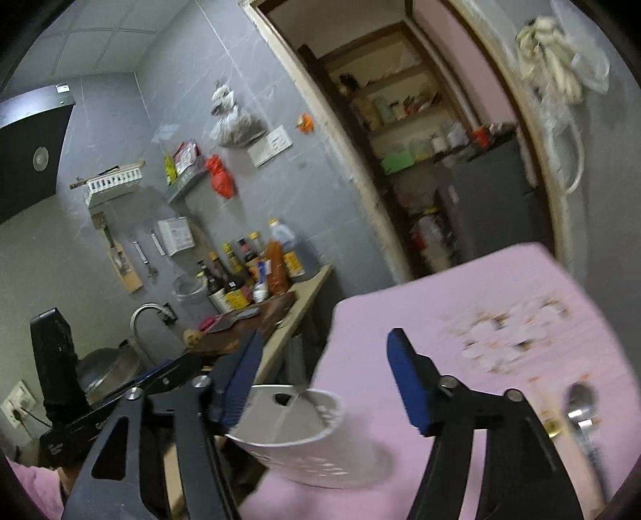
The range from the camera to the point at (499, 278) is 369 mm.
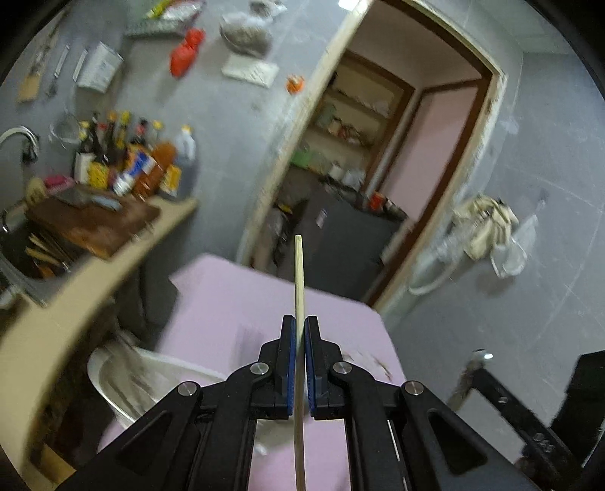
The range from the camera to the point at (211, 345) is 338 mm.
